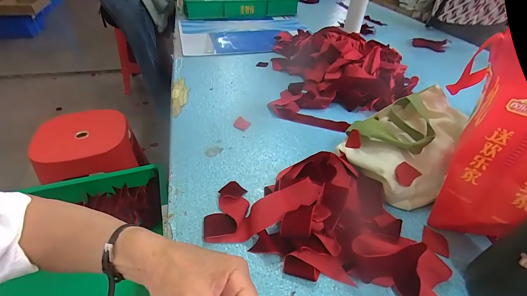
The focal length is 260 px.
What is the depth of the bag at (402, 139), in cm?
46.3
